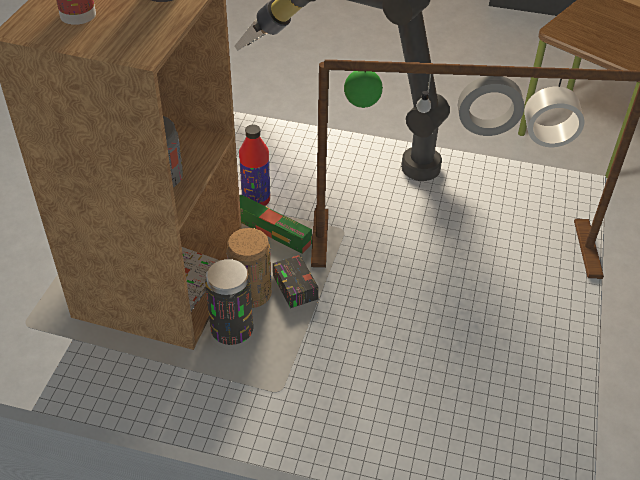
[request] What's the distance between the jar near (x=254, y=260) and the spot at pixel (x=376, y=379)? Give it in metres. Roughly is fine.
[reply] 0.3
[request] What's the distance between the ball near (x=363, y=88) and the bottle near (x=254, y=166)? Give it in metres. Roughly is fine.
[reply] 0.4
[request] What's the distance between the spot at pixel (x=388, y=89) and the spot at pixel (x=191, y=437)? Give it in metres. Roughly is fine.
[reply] 2.4
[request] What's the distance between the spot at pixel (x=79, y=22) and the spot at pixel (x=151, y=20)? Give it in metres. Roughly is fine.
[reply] 0.1
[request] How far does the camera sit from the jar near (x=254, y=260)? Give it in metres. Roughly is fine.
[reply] 1.5
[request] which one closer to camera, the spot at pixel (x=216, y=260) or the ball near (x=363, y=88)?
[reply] ball near (x=363, y=88)
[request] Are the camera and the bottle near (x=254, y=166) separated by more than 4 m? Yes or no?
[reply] no
